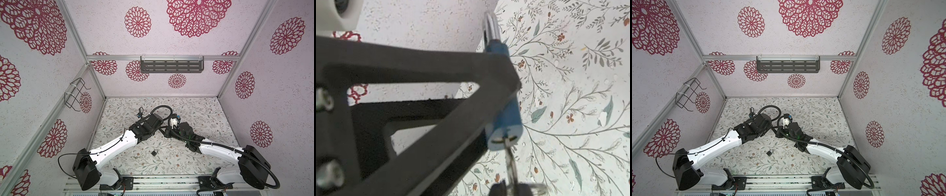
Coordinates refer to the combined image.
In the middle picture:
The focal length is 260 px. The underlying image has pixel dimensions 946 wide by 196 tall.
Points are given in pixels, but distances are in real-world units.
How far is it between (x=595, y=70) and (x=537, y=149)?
0.13 meters

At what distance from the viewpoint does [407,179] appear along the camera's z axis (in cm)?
8.0

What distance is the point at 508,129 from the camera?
105mm

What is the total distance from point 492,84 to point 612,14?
0.30 meters

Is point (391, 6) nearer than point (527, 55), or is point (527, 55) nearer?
point (527, 55)

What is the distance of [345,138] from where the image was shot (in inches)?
3.44

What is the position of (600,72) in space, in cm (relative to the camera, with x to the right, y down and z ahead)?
(16.2, -3.0, 30.8)

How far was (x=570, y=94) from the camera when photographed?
33.9cm

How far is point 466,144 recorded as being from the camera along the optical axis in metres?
0.09

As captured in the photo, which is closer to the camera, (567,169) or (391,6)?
(567,169)

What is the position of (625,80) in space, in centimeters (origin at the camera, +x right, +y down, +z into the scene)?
(17.6, -1.8, 27.6)

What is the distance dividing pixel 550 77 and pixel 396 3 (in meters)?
0.41

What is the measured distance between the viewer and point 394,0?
23.66 inches

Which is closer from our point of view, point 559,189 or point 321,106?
point 321,106

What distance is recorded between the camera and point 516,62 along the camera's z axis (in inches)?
18.36

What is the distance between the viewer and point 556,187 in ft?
1.05

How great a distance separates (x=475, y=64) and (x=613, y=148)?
0.24 meters
